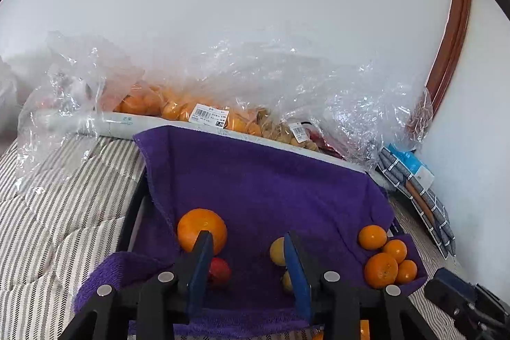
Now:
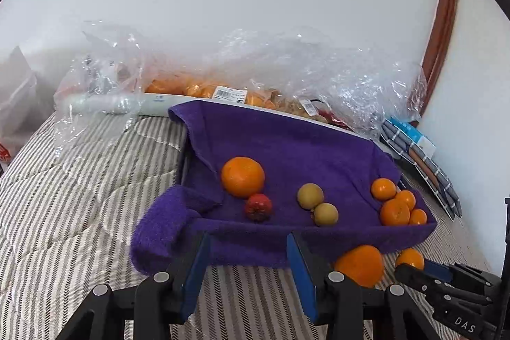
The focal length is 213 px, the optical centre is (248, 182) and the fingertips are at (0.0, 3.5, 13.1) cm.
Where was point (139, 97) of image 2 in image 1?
[106, 118]
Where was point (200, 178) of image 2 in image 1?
[155, 232]
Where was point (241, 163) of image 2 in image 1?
[197, 219]
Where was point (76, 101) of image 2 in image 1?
[42, 120]
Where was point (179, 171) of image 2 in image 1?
[129, 222]
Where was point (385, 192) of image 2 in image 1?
[374, 241]
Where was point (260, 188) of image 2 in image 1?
[218, 249]
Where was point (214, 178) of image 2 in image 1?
[170, 233]
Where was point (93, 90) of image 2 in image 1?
[58, 110]
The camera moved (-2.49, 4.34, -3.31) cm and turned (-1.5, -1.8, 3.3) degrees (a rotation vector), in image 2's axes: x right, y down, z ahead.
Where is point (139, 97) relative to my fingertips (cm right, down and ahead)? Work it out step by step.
In image 1: (106, 118)
Lens distortion: too large to triangulate
Depth ≈ 26.0 cm
Right of the camera ≈ -15.7 cm
Down from the camera ≈ -12.3 cm
From the fingertips = (right, down, depth) - fingertips = (-15.7, -12.3, 26.0) - (0.0, 3.5, 13.1) = (-15.7, -15.8, 12.9) cm
Between the fingers? no
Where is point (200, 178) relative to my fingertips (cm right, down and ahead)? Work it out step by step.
In image 1: (155, 232)
Lens distortion: small
Corrected for the turn = (155, 232) rotated by (1.5, 1.8, -3.3) degrees = (166, 231)
Shift in y = 231 - 178 = 53 px
Pixels from centre = 231 - 182 = 49 px
Depth = (focal length · move down - pixels from centre · move ahead) / shift = (213 · 4.34 - 49 · (-3.31)) / 53 = (924.42 - (-162.19)) / 53 = 1086.61 / 53 = 20.5 cm
Right of the camera = (x - centre x) · depth / focal length = (200 - 248) · 20.5 / 213 = -4.6 cm
Down from the camera = (y - centre y) · depth / focal length = (178 - 182) · 20.5 / 213 = -0.4 cm
From the fingertips = (right, down, depth) - fingertips = (-4.6, -0.4, 20.5) - (0.0, 3.5, 13.1) = (-4.6, -3.9, 7.4) cm
Between the fingers? no
